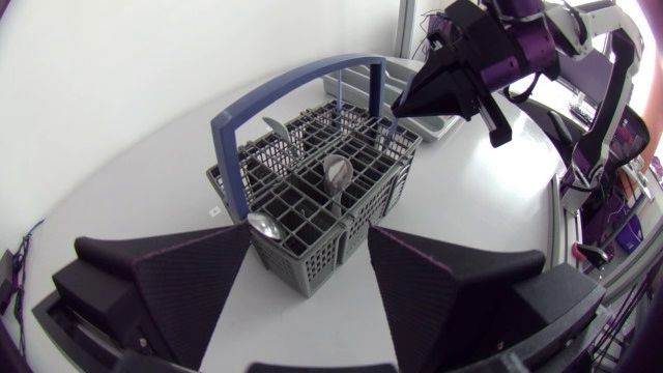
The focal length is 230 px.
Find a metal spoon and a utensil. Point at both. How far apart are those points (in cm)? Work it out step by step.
Metal spoon: at (263, 223), depth ≈ 15.8 cm
Utensil: at (337, 165), depth ≈ 20.0 cm
Gap in the image plane ≈ 6.8 cm
Depth gap = 20.0 - 15.8 = 4.2 cm
Distance = sqrt(gap in the image plane^2 + depth gap^2) = sqrt(6.8^2 + 4.2^2) = 8.0 cm
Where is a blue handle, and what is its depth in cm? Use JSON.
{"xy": [259, 98], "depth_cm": 15.0}
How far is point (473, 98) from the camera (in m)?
0.173
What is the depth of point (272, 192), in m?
0.208
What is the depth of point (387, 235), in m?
0.080
